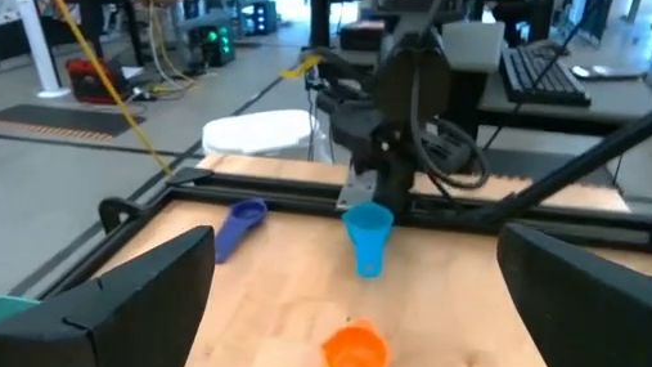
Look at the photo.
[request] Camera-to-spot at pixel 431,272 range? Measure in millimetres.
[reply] 534 mm
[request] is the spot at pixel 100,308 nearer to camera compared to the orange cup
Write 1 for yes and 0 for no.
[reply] 1
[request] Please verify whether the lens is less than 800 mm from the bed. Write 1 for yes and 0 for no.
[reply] not in view
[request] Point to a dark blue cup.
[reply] 238,227
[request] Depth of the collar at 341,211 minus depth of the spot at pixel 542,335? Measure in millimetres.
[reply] not visible
